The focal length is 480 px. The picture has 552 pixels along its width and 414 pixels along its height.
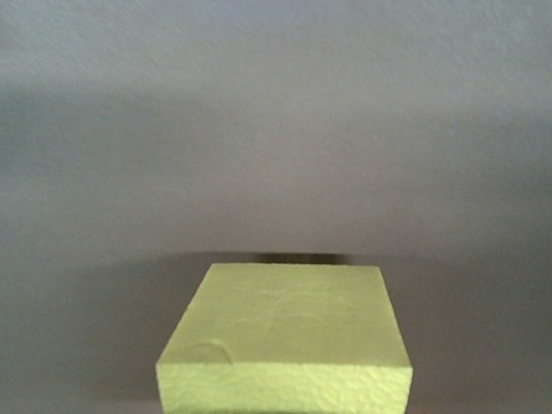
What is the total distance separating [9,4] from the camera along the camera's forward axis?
6.67 inches

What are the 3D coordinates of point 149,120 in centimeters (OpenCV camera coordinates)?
(-4.5, -3.0, 17.8)

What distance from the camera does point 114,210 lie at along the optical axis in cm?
18.8

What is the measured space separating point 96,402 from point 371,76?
0.180m

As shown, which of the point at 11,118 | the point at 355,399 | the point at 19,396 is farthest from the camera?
the point at 19,396

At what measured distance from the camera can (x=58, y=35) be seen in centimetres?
17.1

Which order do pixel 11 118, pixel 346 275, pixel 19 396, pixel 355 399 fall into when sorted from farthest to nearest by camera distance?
pixel 19 396, pixel 11 118, pixel 346 275, pixel 355 399

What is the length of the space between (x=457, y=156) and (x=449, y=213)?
0.022 m

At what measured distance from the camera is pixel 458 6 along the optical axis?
0.161 meters

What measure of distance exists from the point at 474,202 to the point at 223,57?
0.107 meters

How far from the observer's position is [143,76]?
0.570ft

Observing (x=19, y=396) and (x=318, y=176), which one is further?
(x=19, y=396)

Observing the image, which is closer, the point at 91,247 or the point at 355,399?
the point at 355,399

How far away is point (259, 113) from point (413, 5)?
6.4cm

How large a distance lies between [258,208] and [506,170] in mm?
96

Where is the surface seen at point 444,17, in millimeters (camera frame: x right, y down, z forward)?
(58, -64, 162)

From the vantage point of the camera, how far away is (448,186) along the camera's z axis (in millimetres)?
179

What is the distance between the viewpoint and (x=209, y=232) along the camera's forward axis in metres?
0.189

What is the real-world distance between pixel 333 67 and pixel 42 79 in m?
0.100

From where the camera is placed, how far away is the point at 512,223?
182 millimetres

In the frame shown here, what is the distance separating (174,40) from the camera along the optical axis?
170 mm

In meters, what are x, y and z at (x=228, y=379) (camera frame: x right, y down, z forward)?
(-0.011, 0.040, 0.111)
